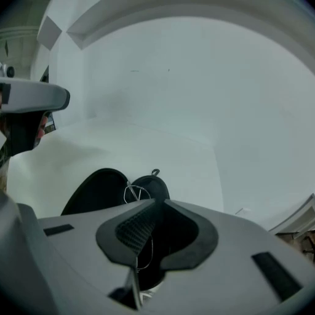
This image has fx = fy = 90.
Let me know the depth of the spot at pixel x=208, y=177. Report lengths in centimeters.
approx. 28.4cm
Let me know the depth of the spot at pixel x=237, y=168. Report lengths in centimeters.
approx. 38.8cm
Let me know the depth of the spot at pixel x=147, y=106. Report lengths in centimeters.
approx. 42.5cm
